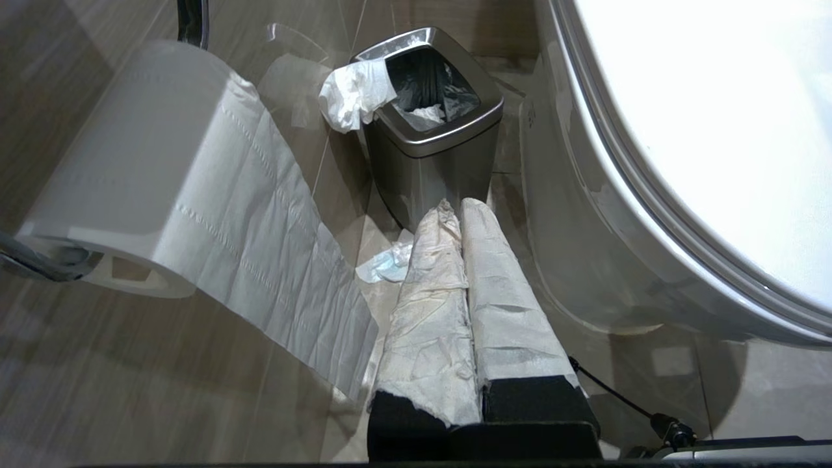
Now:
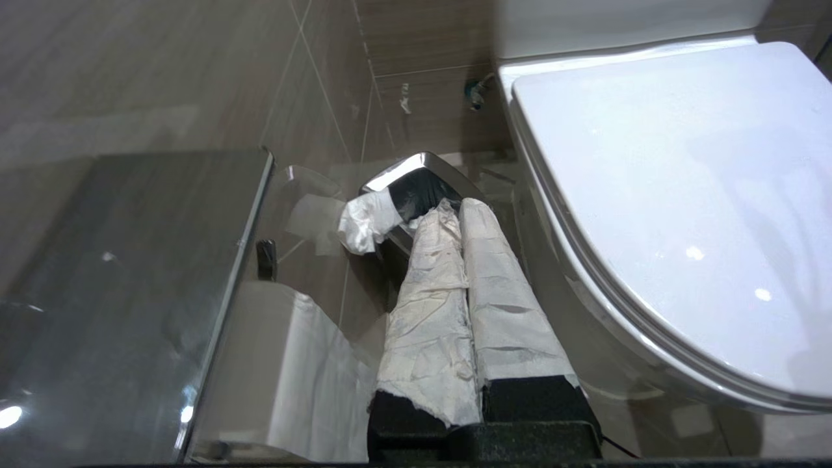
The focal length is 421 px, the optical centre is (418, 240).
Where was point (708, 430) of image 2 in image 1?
[686, 372]
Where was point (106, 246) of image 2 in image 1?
out of view
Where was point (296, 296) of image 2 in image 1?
[232, 77]
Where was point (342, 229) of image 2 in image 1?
[324, 94]
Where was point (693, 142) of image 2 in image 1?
[770, 24]
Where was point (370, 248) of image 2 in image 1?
[355, 126]
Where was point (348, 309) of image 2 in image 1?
[321, 192]
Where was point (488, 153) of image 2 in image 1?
[499, 59]
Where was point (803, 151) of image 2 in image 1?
out of view
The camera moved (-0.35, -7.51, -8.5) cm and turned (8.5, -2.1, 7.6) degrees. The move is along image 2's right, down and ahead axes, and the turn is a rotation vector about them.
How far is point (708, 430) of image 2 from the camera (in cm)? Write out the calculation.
Same point in image 1: (686, 372)
Lens distortion: small
Corrected for the turn = (686, 372) rotated by (-8.5, 2.1, -7.6) degrees = (745, 407)
Shift in x = 745 - 708 = 37 px
Pixels from centre = 745 - 418 = 327 px
Depth = (focal length * move right - pixels from centre * move ahead) / shift = (421 * (-0.35) - 327 * (-8.5)) / 37 = (-147.35 - (-2779.5)) / 37 = 2632.15 / 37 = 71.1 cm
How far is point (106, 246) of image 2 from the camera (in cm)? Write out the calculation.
Same point in image 1: out of view, so can't triangulate
Estimated depth ~ 20.4 cm
